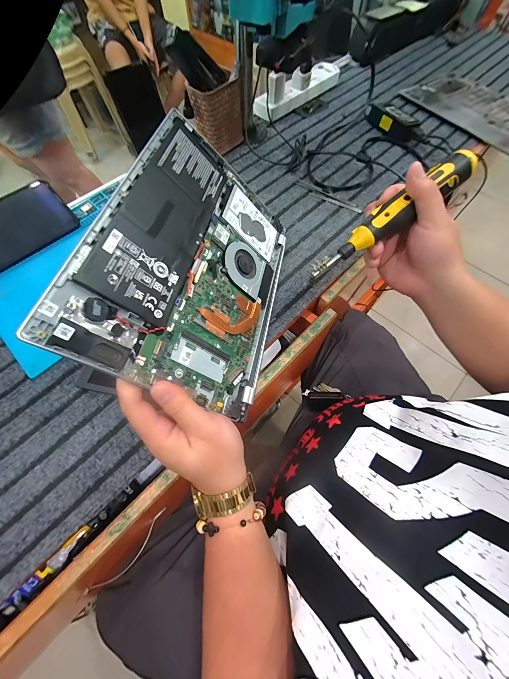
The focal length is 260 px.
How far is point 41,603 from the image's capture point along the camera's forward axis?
0.25 meters

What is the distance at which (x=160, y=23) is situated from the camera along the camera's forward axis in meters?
1.44

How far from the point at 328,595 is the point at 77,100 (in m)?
2.23

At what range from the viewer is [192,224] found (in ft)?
1.01

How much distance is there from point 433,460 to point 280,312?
249 mm

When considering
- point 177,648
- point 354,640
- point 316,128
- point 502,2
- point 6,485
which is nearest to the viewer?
point 354,640

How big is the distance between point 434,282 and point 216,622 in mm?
396

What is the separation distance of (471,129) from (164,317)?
0.78 m

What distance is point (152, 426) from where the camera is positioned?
235 millimetres

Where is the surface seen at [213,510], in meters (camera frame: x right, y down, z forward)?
(-0.041, 0.169, 0.258)

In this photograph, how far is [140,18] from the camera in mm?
1355

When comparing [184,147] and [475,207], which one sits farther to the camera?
[475,207]

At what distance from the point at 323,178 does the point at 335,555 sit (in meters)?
0.59

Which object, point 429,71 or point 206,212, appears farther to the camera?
point 429,71

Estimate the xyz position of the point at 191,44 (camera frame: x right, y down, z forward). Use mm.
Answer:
(-100, -466, 413)

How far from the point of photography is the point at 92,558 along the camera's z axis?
267 mm

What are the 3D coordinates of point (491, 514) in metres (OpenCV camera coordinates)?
(0.185, 0.136, 0.204)

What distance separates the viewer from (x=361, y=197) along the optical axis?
1.620 ft

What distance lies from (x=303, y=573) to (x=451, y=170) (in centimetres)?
44.1

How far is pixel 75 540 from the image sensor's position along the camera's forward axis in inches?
15.19

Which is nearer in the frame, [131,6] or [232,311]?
[232,311]

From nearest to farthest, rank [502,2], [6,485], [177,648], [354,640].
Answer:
[354,640], [6,485], [177,648], [502,2]

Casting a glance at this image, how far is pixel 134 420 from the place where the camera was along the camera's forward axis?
0.23 meters
